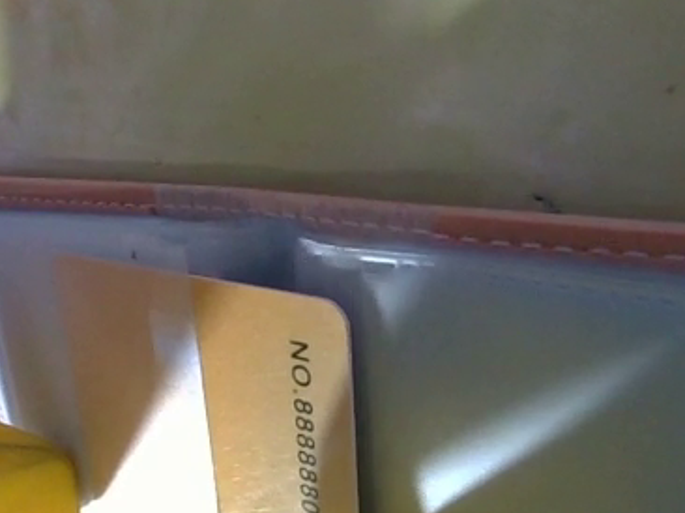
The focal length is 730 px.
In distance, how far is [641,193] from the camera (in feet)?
0.228

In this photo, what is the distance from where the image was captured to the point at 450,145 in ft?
0.256

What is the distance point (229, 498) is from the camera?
0.101 m

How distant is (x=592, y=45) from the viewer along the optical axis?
0.068m

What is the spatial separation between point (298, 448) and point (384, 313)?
0.072ft

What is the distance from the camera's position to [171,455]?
105mm

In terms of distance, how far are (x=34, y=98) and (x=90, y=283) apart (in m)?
0.031

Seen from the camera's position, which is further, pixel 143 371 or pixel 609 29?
pixel 143 371

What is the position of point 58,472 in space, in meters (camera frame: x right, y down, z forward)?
(-0.047, 0.035, 0.114)

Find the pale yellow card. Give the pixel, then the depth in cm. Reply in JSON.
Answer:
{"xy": [261, 414], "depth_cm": 9.3}

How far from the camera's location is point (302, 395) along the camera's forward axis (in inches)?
3.48

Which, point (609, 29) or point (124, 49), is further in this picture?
point (124, 49)

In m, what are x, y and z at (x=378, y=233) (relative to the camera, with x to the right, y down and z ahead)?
(0.004, -0.002, 0.083)

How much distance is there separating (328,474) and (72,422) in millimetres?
53

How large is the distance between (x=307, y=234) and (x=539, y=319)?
0.093ft

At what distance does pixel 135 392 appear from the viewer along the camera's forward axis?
0.107m

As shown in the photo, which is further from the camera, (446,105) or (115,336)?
(115,336)

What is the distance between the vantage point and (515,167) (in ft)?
0.246
